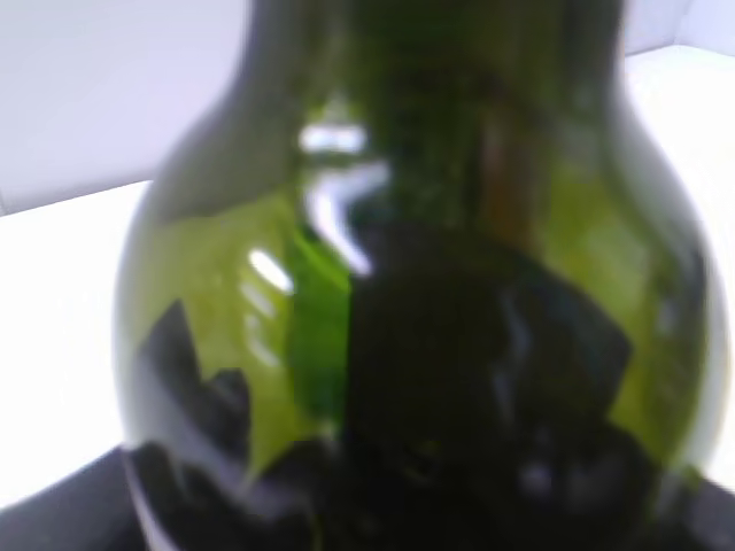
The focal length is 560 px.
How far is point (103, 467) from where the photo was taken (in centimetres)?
7.9

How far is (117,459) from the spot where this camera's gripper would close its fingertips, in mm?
55

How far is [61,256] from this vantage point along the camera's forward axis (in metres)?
0.274

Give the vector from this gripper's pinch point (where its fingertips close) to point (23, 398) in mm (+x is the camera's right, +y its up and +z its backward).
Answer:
(-123, -16, -78)

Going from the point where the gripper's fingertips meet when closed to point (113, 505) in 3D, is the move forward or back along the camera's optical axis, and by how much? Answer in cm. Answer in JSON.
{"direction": "back", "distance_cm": 5.1}

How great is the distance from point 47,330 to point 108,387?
0.041 metres

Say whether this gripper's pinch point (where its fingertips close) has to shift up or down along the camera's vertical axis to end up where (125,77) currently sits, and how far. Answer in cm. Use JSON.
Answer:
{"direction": "up", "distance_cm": 14.5}

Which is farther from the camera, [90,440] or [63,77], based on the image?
[63,77]

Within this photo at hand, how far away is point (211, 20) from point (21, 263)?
196 millimetres

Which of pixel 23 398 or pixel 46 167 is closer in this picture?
pixel 23 398

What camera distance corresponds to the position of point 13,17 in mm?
302

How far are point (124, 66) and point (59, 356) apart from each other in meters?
0.205

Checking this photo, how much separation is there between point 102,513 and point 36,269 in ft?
0.764

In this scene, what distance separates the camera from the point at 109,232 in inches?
11.61

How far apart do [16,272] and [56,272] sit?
0.053ft

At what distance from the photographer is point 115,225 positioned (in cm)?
30.0

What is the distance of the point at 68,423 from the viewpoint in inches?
7.55

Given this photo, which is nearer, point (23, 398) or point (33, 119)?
point (23, 398)

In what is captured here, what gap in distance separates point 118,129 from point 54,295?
0.476 feet

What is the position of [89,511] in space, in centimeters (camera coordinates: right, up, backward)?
(-3.3, -3.0, -6.7)

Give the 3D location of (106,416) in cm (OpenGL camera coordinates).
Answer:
(-9.1, -5.4, -19.6)

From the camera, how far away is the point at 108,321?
0.791ft

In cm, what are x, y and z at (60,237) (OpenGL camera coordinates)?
(-15.7, 1.1, -28.8)

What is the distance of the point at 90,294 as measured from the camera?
0.253m

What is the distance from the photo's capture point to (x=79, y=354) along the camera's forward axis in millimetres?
220
